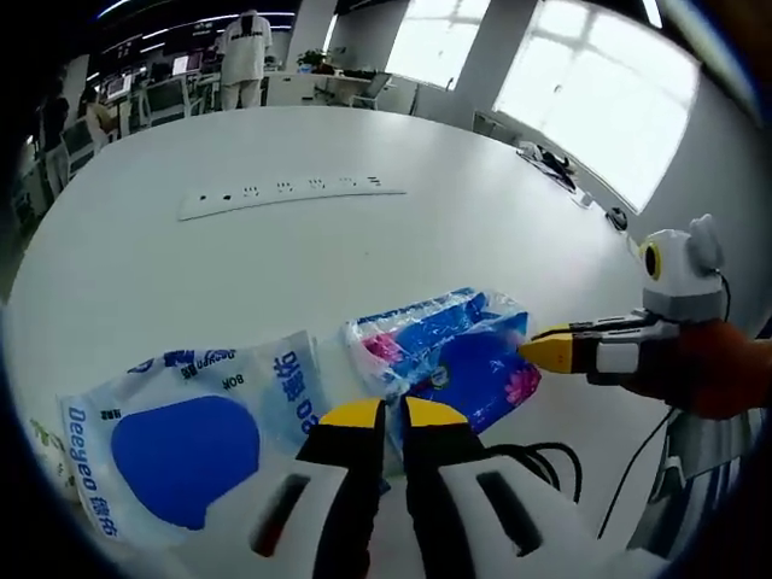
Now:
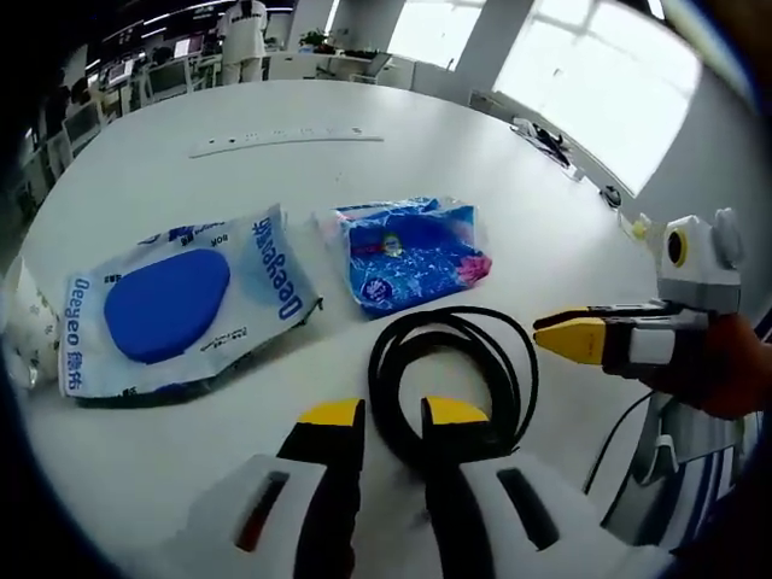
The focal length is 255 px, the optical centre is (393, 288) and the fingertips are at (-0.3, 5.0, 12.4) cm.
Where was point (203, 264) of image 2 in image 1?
[221, 416]
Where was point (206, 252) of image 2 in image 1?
[223, 401]
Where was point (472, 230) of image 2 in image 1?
[522, 337]
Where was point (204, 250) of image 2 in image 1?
[219, 397]
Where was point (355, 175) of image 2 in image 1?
[377, 242]
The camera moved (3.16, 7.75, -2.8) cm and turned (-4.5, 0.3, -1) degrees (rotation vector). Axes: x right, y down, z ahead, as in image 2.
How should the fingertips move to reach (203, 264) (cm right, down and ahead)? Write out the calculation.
In image 1: (221, 416)
Lens distortion: too large to triangulate
Depth by eye ≈ 13.6 cm
Right of the camera ≈ -12.8 cm
Down from the camera ≈ -1.6 cm
From the fingertips = (right, down, depth) − fingertips = (-12.8, -1.6, 13.6) − (-0.3, 5.0, 12.4) = (-12.5, -6.6, 1.2) cm
Between the fingers? no
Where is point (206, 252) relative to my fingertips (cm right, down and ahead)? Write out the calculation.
In image 1: (223, 401)
Lens distortion: too large to triangulate
Depth by eye ≈ 14.1 cm
Right of the camera ≈ -12.9 cm
Down from the camera ≈ -2.5 cm
From the fingertips = (right, down, depth) − fingertips = (-12.9, -2.5, 14.1) − (-0.3, 5.0, 12.4) = (-12.6, -7.5, 1.7) cm
Between the fingers? no
